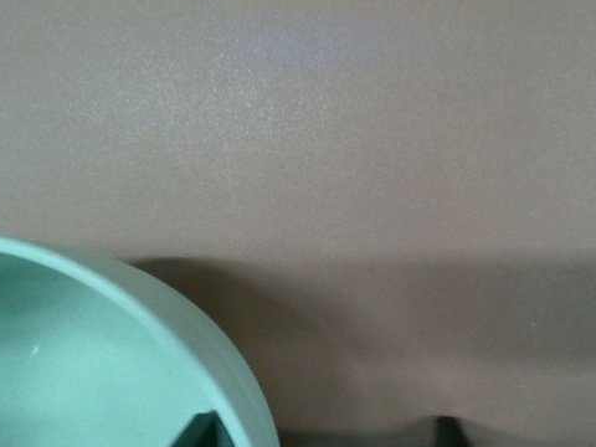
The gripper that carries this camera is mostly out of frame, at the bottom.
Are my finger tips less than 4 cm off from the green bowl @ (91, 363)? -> no
